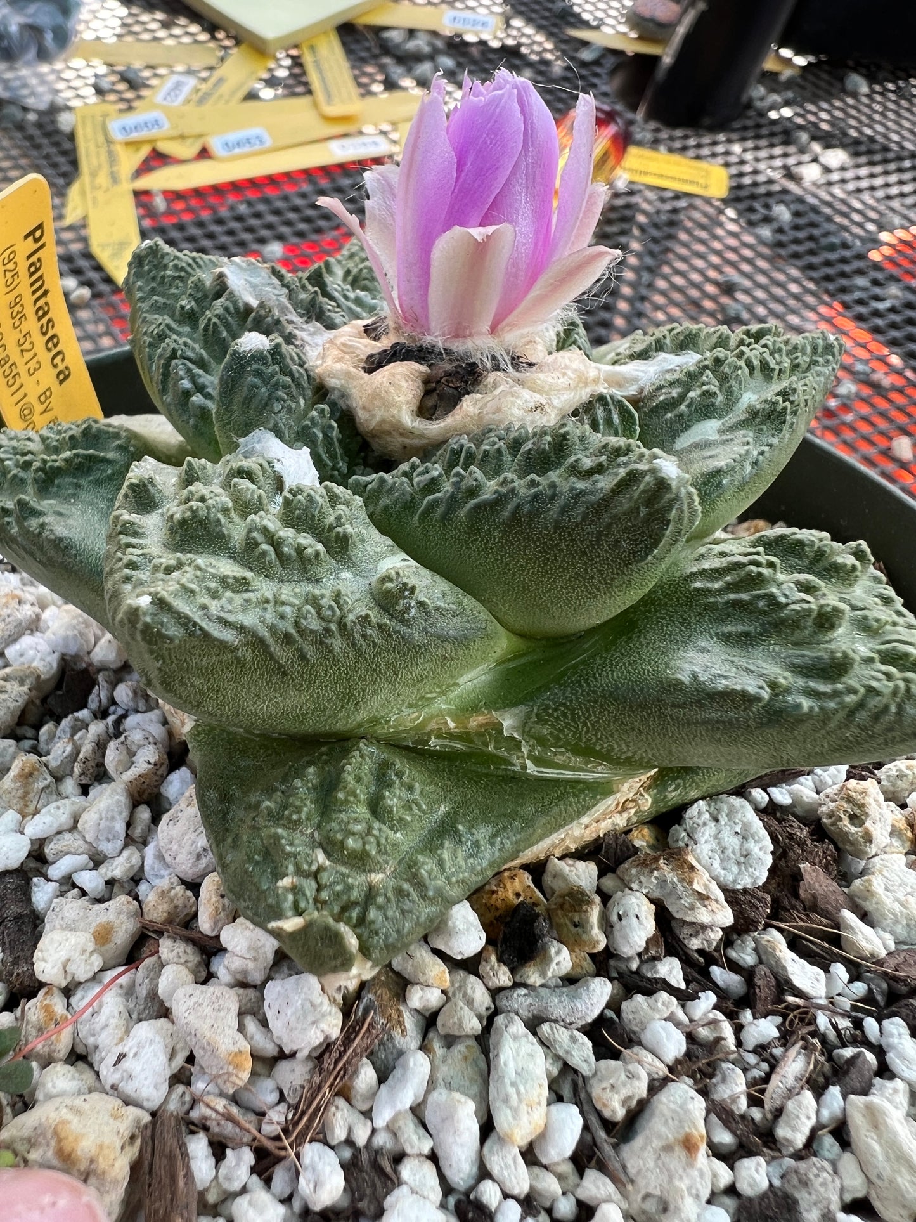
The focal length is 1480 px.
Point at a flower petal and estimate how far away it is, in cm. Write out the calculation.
Location: (421, 203)
Edges: (409, 325), (436, 78)
Span in pixels = sqrt((436 - 409)^2 + (325 - 78)^2) = 248 px
True span: about 2.9 cm
Depth = focal length * true span / span in pixels = 1480 * 2.9 / 248 = 17.3 cm
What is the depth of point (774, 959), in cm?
19.6
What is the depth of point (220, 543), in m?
0.154
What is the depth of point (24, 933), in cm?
18.9
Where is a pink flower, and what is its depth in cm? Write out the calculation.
Location: (482, 214)
Edges: (416, 334), (544, 104)
Span in pixels = sqrt((544 - 416)^2 + (334 - 104)^2) = 263 px
True span: about 3.1 cm
Depth = focal length * true span / span in pixels = 1480 * 3.1 / 263 = 17.4 cm
